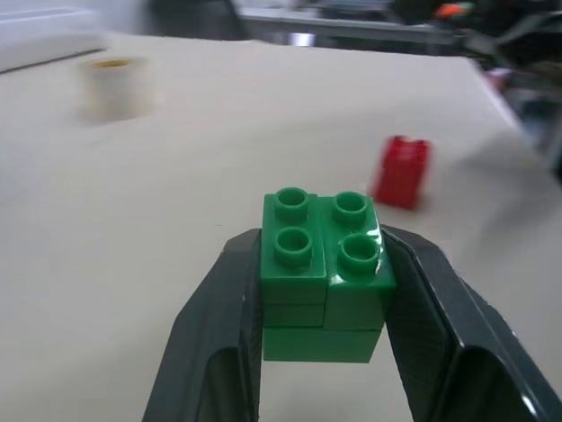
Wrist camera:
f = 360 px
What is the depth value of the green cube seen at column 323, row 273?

That's 75 millimeters.

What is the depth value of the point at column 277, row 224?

That's 86 millimeters.

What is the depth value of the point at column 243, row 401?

That's 62 millimeters.

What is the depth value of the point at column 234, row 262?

That's 73 millimeters.

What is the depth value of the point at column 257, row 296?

That's 72 millimeters.

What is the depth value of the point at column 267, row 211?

That's 90 millimeters.

